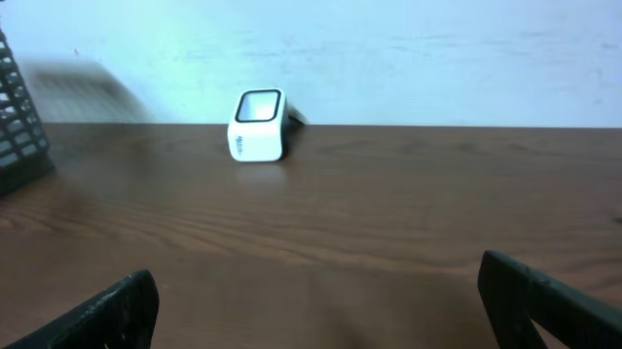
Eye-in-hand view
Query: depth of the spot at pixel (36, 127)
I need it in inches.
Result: The camera is 21.1 inches from the spot at pixel (36, 127).
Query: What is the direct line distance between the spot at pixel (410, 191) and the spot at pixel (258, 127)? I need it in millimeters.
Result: Estimated: 249 millimeters.
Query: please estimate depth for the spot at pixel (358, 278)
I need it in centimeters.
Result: Looks like 31.5 centimeters.
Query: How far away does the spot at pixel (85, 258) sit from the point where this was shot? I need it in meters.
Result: Around 0.369 meters.
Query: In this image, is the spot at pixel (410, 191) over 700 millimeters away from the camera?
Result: Nope.
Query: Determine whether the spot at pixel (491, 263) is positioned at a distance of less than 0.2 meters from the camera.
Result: Yep.
